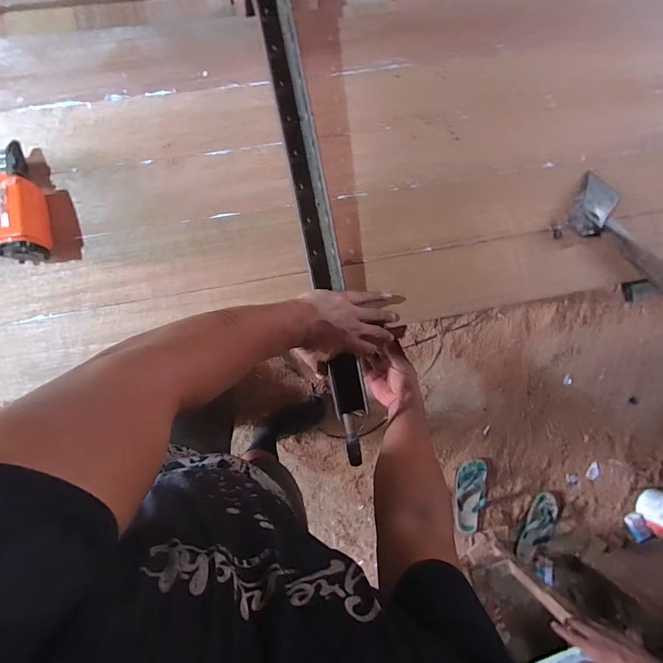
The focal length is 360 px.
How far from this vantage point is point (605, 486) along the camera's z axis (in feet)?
4.524

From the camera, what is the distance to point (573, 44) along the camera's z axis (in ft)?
2.159

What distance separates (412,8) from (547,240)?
470mm

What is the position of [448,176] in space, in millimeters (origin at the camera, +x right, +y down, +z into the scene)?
(200, -266, 621)

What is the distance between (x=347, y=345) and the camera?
530 mm

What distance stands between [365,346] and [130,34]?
61.4 centimetres

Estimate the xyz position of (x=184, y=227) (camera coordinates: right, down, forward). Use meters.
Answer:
(-0.229, -0.162, 0.566)

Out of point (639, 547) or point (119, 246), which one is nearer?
point (119, 246)

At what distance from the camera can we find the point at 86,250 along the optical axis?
0.551m

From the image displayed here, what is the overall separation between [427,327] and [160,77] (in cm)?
114.3

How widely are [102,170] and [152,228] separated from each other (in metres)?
0.118

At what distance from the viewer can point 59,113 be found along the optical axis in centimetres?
55.4

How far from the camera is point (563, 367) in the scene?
1471 millimetres

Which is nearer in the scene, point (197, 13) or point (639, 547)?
point (197, 13)

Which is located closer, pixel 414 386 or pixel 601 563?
pixel 414 386

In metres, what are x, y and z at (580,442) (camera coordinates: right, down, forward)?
(0.976, 0.434, 1.423)

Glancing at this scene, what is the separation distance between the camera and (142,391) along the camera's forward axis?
0.244 m

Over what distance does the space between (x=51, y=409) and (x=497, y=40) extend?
838 millimetres

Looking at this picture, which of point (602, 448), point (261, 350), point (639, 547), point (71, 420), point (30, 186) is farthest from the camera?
point (602, 448)

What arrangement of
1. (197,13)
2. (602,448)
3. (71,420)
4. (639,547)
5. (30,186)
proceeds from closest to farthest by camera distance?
(71,420), (30,186), (197,13), (639,547), (602,448)

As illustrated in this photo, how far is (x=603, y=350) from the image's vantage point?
1477mm

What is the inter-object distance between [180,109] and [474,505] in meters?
1.455

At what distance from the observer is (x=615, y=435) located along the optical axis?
143.2cm
